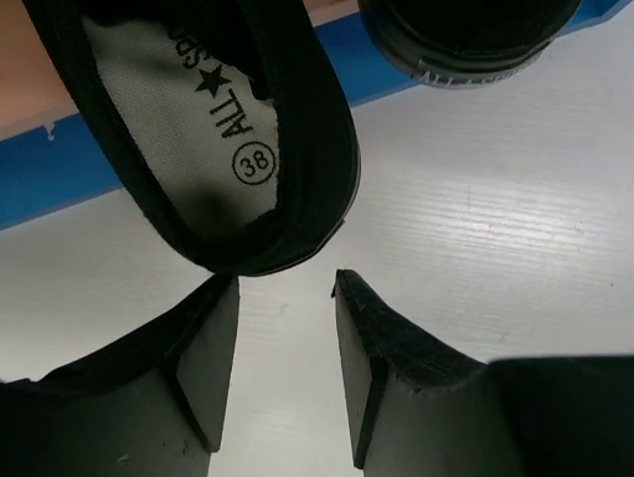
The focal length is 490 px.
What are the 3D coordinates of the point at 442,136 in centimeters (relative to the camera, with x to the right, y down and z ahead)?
(7.7, -6.3, 30.0)

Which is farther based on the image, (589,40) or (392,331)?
(589,40)

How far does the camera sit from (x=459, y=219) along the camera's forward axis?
0.298 metres

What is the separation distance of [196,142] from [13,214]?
9.16 inches

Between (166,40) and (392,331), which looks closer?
(392,331)

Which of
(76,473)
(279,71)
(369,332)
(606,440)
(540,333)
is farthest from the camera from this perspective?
(540,333)

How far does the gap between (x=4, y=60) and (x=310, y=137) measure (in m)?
0.122

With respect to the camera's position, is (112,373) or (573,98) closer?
(112,373)

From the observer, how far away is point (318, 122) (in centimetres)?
12.2

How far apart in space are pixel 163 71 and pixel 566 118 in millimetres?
257

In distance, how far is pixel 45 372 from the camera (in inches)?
12.13

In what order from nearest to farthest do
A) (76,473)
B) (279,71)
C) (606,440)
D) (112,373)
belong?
(606,440) < (76,473) < (112,373) < (279,71)

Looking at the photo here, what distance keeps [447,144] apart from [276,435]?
8.17 inches

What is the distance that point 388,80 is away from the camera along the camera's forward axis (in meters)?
0.293

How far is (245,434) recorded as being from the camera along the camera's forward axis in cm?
30.1

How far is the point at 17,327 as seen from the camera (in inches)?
12.18

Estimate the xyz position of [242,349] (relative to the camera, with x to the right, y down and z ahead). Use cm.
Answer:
(-4.6, 6.9, 30.3)

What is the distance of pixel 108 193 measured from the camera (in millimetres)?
308

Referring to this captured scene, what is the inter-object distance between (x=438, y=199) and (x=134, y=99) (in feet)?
0.689

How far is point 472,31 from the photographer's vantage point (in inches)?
4.77

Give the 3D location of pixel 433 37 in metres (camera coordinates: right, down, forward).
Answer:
(0.031, -0.054, 0.128)

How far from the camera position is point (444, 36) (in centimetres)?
12.6

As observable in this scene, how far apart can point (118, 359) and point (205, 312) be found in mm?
27
